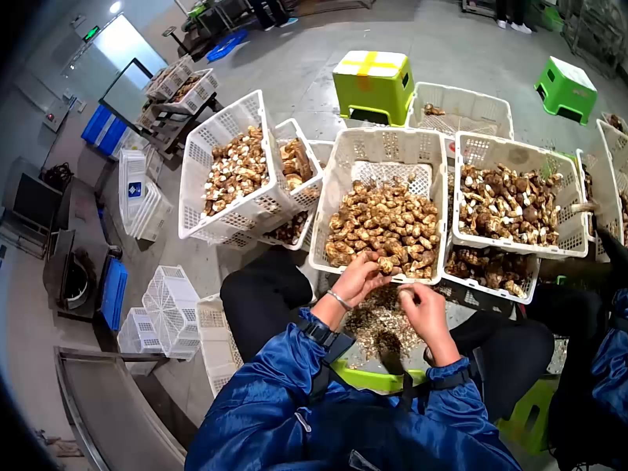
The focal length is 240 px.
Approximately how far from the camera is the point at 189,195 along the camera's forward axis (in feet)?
2.44

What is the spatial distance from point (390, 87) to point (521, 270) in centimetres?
93.0

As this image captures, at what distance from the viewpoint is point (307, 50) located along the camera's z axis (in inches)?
66.01

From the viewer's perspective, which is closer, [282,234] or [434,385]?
[434,385]

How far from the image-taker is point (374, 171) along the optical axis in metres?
0.86

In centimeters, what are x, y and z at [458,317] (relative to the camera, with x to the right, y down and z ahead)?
(52.8, 31.2, 73.9)

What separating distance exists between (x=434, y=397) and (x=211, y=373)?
3.042 ft

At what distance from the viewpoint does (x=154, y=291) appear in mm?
1163

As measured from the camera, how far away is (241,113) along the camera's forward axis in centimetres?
83.9

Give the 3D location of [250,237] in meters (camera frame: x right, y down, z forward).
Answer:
(-0.254, 0.010, 0.940)

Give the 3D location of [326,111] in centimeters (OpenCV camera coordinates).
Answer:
(5.9, -74.0, 130.5)

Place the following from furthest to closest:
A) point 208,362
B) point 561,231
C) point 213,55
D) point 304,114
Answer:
point 213,55 > point 304,114 > point 208,362 > point 561,231

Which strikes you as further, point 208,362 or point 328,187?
point 208,362

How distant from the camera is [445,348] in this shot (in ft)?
1.09

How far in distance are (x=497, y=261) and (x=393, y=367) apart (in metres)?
0.54

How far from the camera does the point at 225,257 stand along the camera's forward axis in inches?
47.91

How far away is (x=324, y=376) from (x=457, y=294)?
2.003 ft

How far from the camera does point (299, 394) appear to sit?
1.124 ft

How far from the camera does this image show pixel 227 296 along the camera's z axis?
519 millimetres

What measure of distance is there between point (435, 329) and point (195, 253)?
134.8 cm

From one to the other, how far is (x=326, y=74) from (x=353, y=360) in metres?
1.83

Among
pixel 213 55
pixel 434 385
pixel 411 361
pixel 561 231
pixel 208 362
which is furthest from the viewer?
pixel 213 55

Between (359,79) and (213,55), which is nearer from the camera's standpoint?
(359,79)
